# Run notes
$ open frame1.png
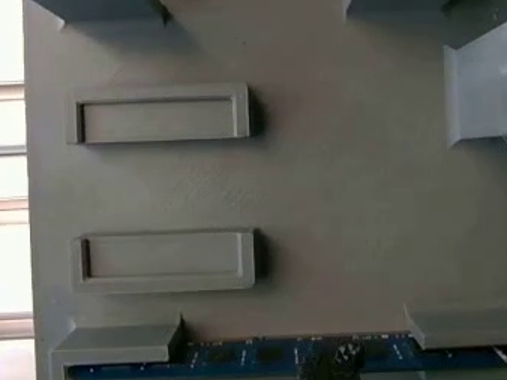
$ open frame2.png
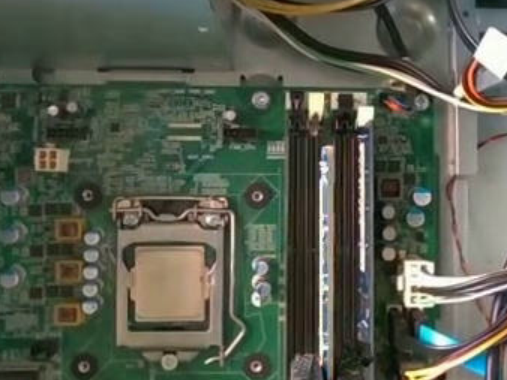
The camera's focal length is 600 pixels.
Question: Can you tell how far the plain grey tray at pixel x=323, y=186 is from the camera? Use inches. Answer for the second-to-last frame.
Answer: Roughly 7.8 inches.

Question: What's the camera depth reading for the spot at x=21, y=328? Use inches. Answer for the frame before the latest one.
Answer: Estimated at 8.4 inches.

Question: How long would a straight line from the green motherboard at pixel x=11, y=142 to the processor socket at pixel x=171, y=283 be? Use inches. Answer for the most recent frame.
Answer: Roughly 3.8 inches in a straight line.

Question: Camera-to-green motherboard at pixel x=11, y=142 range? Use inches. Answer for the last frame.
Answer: 10.7 inches from the camera.

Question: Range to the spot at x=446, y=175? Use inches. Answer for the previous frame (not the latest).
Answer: Around 7.7 inches.

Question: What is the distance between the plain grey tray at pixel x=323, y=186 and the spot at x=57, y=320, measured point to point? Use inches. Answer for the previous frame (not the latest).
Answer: I get 3.9 inches.

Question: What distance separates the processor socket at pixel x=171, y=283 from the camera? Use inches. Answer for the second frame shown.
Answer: Depth: 10.4 inches.

